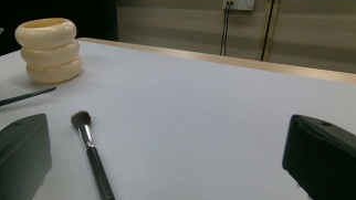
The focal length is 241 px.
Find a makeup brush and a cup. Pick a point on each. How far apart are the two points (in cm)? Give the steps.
Makeup brush: at (93, 159), depth ≈ 24.4 cm
Cup: at (48, 51), depth ≈ 39.8 cm
Difference in the image plane ≈ 18.1 cm
Depth difference = 39.8 − 24.4 = 15.4 cm
Distance = √(difference in the image plane² + depth difference²) = √(18.1² + 15.4²) = 23.8 cm
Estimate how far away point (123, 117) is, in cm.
32.5
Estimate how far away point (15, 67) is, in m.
0.521
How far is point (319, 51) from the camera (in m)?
1.286
